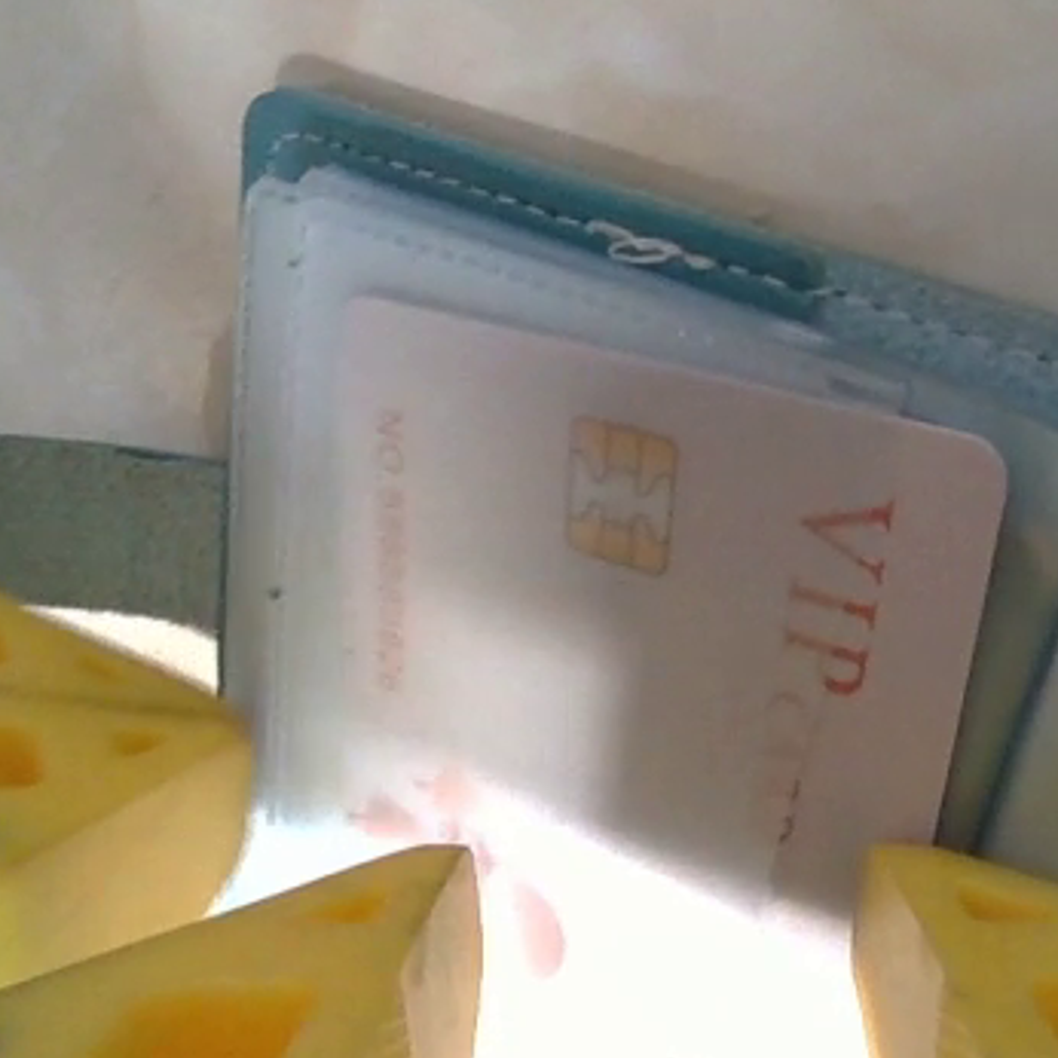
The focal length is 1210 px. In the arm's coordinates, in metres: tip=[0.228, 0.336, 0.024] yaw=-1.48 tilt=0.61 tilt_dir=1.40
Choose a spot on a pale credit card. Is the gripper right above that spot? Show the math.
Pale credit card: pixel (637, 588)
Where the gripper would land: (713, 863)
Gap right in the image ≈ -0.007 m
Gap up in the image ≈ 0.023 m
Image right, in the arm's axes = (cos(yaw), sin(yaw)) = (cos(-1.48), sin(-1.48)) = (0.091, -0.996)
Image up, in the arm's axes = (-sin(yaw), cos(yaw)) = (0.996, 0.091)
Move = gap right · image right + gap up · image up = -0.007 · (0.091, -0.996) + 0.023 · (0.996, 0.091) = (0.022, 0.009) m
Goal = tip + move = (0.228, 0.336) + (0.022, 0.009) = (0.250, 0.345) m
Length of the move = √(0.022² + 0.009²) = 0.024 m
Lined up (within 0.02 m)? 0.024 ≥ 0.02, so no
